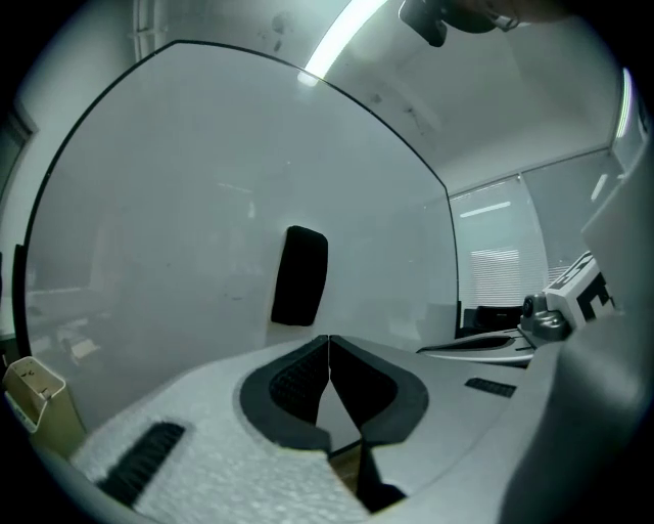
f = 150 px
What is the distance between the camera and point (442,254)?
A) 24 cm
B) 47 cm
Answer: B
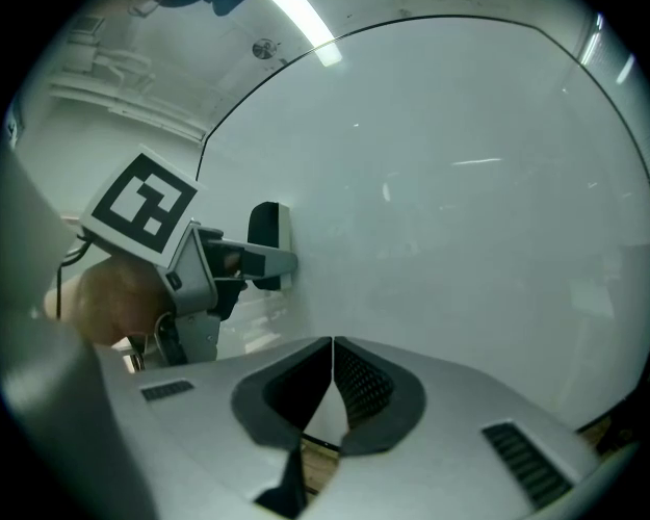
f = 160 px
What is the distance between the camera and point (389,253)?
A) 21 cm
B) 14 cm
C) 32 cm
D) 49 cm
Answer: B
